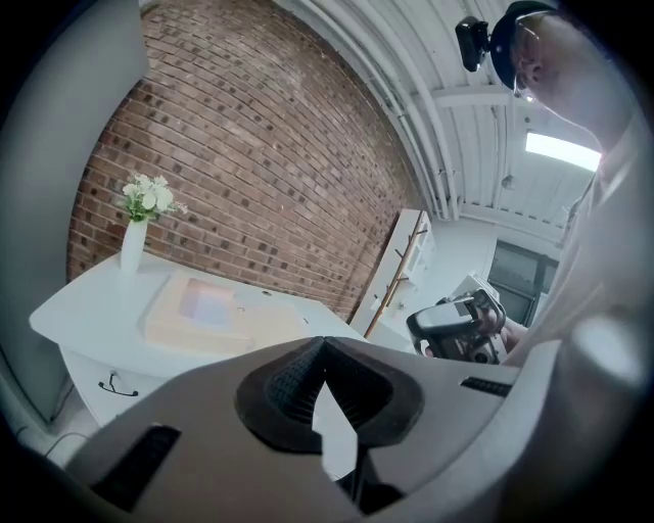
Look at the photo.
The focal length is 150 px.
(1) Identify whichever of pixel (447, 281) and pixel (317, 352) lies farther from the camera.
[A] pixel (317, 352)
[B] pixel (447, 281)
Solution: B
(2) How far from the camera would you say pixel (380, 232) is?
[A] 4.9 feet
[B] 2.7 feet
Solution: A
(3) For this image, determine the depth of pixel (432, 330).
[A] 0.2 feet
[B] 0.5 feet
Solution: B
